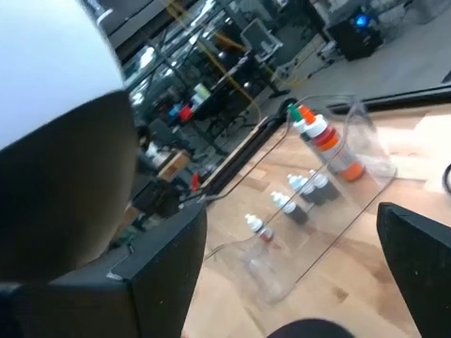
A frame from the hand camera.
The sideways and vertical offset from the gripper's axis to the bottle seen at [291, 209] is 1 inch right and 5 inches down.
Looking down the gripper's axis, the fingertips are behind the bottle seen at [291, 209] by 10 inches.
